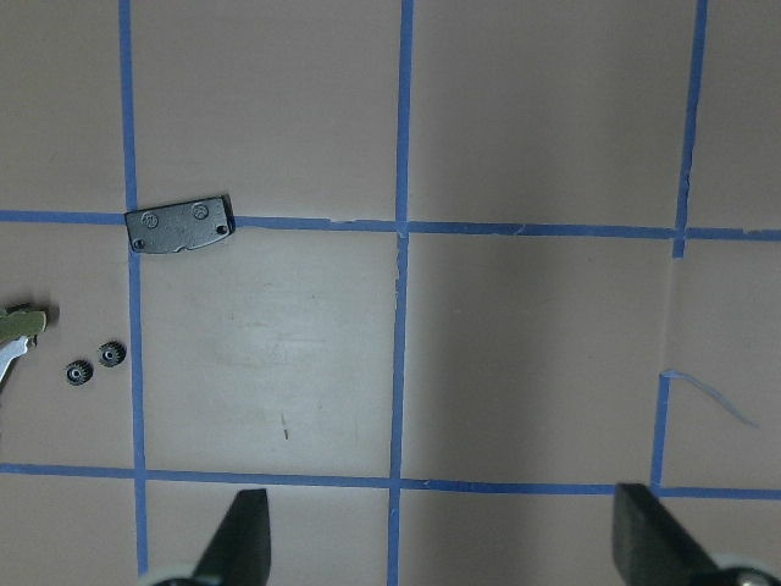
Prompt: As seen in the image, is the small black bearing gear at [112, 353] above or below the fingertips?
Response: above

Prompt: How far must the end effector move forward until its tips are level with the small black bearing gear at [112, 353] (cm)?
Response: 35.0 cm

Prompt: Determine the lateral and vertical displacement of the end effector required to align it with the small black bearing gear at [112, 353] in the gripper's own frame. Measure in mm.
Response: 271 mm to the left; 35 mm down

